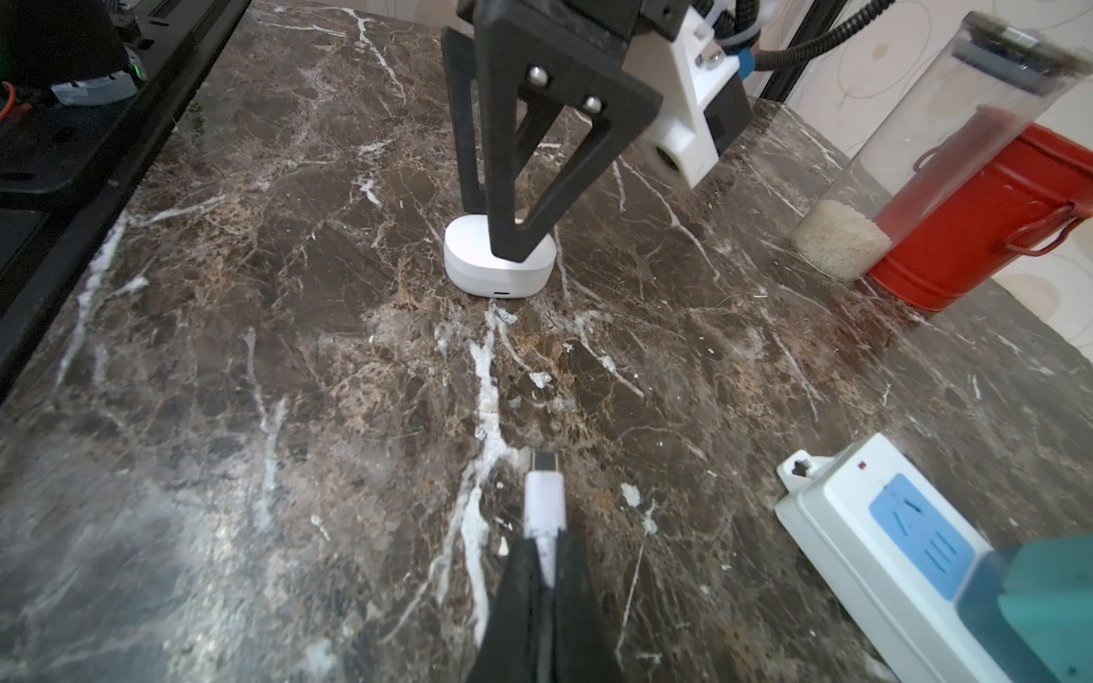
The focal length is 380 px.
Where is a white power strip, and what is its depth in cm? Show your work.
Position in the image: (894, 548)
Opposite edges: (846, 609), (965, 519)
Span in pixels = sqrt((965 - 846)^2 + (609 - 519)^2) = 149 px
Actual span ≈ 6.2 cm
Distance from the camera = focal length * actual span / span in pixels = 380 * 6.2 / 149 = 15.8 cm
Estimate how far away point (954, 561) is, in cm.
14.7
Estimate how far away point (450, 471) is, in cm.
15.1
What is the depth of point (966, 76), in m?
0.225
